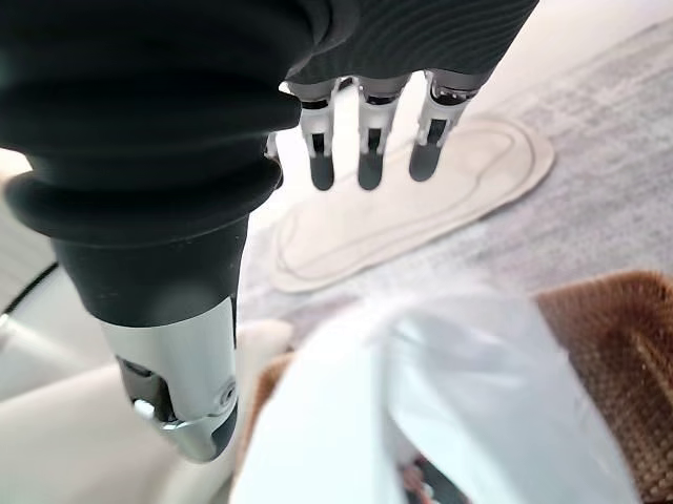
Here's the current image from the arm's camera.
Distance of the spot at pixel (36,414) from the lens in m?
Answer:
0.285 m
In this photo, does the spot at pixel (532,469) lie less than 0.26 m from the point the shot was taken from? (yes/no)
Answer:
Yes
Which is closer: the spot at pixel (468,254), the spot at pixel (419,170)?
Answer:
The spot at pixel (419,170)
Check whether the distance from the camera to the spot at pixel (28,469) is below 0.1 m. (yes/no)
Answer:
No
Please give distance of the spot at pixel (36,414) from the spot at pixel (532,469). [m]
Answer:
0.373 m
Is the spot at pixel (201,474) nearer than 0.1 m to the camera or not? (yes/no)
Answer:
No
How far is it from the spot at pixel (419,170) over to the spot at pixel (28,469) in m?
Answer:
0.349 m
